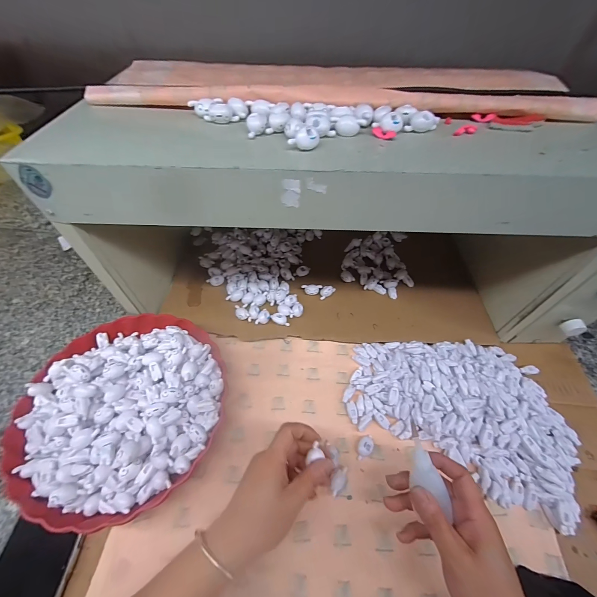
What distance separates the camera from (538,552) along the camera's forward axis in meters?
0.293

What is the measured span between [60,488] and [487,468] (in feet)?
1.529

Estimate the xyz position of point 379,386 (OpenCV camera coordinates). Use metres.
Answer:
(0.113, 0.122, 0.382)

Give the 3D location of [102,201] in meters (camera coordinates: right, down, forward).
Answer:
(-0.191, -0.095, 0.267)

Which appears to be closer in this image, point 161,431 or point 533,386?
point 161,431

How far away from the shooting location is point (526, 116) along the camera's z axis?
0.275 metres

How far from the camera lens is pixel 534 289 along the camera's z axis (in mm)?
373

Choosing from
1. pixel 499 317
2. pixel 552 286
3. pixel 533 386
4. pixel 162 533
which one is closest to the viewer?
pixel 162 533

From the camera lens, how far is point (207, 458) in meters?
0.339

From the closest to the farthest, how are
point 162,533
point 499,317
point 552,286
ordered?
point 162,533 → point 552,286 → point 499,317

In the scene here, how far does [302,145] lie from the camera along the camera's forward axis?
0.240 metres

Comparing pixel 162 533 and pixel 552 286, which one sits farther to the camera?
pixel 552 286

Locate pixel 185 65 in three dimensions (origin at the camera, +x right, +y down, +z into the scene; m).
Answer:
(-0.157, -0.324, 0.383)

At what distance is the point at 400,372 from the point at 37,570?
0.462 meters

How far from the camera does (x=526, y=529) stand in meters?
0.304

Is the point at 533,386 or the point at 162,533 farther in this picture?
the point at 533,386

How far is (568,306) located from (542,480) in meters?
0.218

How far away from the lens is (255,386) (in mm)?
396

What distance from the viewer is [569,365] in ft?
1.370

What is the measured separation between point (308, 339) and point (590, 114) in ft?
1.314

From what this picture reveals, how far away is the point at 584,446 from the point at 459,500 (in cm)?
23.7

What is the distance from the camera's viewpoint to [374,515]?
1.017 ft

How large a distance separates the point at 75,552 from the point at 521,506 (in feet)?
1.603
